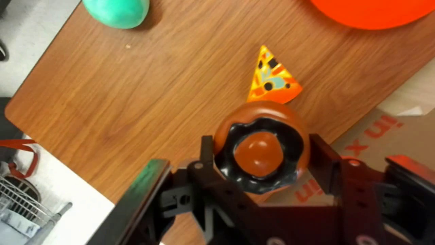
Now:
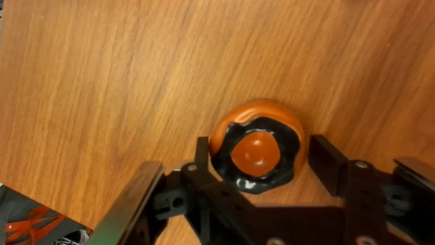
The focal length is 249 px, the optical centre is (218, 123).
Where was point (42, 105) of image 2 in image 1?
[68, 91]
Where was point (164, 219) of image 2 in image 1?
on the gripper
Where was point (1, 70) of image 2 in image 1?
[47, 60]
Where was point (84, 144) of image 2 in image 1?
[87, 122]
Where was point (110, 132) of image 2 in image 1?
[107, 121]
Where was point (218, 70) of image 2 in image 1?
[181, 112]
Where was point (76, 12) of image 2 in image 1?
[112, 51]
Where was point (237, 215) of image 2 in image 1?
on the gripper
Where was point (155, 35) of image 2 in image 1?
[153, 82]
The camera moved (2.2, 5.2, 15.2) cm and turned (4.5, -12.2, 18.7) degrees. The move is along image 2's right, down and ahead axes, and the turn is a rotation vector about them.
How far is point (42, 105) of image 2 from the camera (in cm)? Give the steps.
In image 1: (68, 91)
Lens distortion: small
With the camera's turn undone = (68, 91) rotated by (-4.5, 12.2, -18.7) degrees = (133, 149)
Shift in x = 133 - 42 = 91 px
Pixels from centre = 133 - 218 = -85 px
Depth = (focal length × move right - pixels from centre × move ahead) / shift = (249 × 2.2 - (-85) × 15.2) / 91 = (547.8 - (-1292)) / 91 = 1839.8 / 91 = 20.2 cm
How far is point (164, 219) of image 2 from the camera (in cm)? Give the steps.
In image 1: it moves with the camera, so can't triangulate
Estimated depth ≈ 11.7 cm
